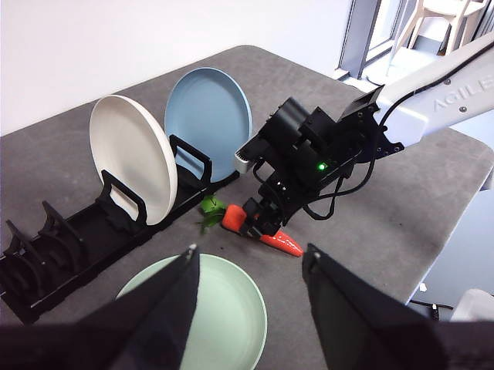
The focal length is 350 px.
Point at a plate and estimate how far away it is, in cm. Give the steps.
Pixel: (208, 109)
Edges: (188, 142), (243, 91)
Apparent size = sqrt((243 - 188)^2 + (142 - 91)^2) = 75 px
True size ≈ 14.4 cm
Distance from the camera = focal length * true size / apparent size = 350 * 14.4 / 75 = 67.2 cm
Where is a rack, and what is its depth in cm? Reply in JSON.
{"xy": [45, 266], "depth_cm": 49.0}
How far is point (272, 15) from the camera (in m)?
1.181
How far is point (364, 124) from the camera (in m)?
0.385
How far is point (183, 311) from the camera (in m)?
0.108
